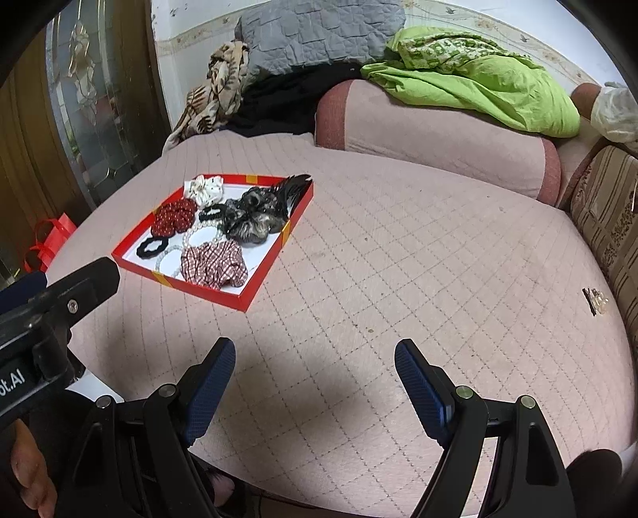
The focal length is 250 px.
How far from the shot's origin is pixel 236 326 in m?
0.25

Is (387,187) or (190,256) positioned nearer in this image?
(190,256)

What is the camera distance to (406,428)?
0.580ft

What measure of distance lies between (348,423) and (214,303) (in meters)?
0.20

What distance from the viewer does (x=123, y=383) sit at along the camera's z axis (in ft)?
0.66

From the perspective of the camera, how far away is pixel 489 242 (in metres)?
0.34

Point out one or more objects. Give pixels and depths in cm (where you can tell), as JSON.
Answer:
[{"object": "pink quilted bed", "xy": [399, 259], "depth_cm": 31.9}, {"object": "small clip", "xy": [594, 301]}]

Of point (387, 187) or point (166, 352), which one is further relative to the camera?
point (387, 187)

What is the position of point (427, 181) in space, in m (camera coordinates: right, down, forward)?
(0.249, -0.208, 0.477)

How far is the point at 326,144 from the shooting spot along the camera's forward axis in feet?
2.09

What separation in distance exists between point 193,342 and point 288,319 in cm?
10.7

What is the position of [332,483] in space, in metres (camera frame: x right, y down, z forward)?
(0.015, 0.174, 0.150)

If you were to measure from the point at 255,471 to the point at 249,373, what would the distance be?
0.10 metres

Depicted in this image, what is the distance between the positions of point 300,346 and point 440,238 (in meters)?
0.28

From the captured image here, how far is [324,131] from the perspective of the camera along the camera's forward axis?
0.62m

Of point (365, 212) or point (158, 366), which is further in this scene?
point (365, 212)

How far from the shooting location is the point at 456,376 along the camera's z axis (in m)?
0.20

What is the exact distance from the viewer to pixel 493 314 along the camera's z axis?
0.25m
